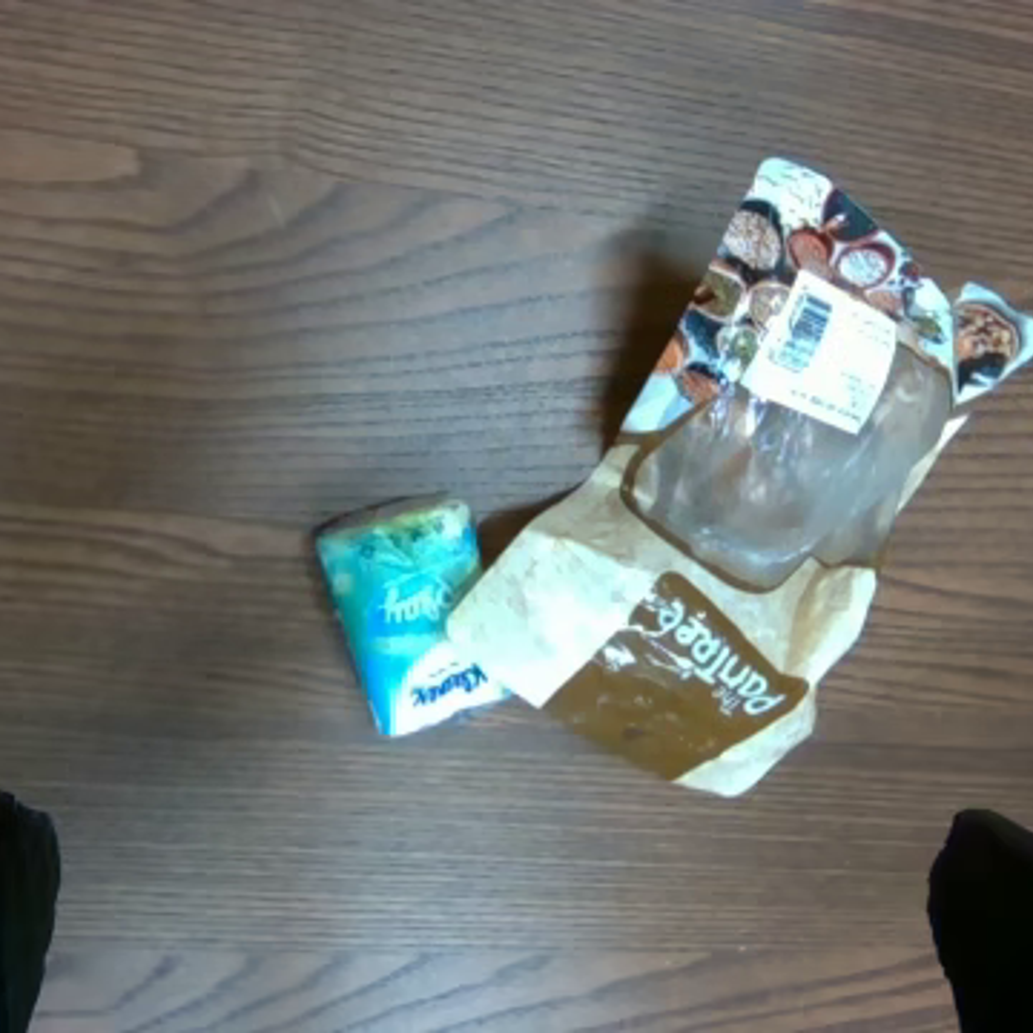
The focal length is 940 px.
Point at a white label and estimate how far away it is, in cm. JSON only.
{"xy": [816, 371], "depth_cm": 29.6}
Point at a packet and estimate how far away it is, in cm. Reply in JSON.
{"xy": [664, 612], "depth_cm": 30.5}
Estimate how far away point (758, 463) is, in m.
0.312
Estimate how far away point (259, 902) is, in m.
0.344
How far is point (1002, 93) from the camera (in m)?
0.364
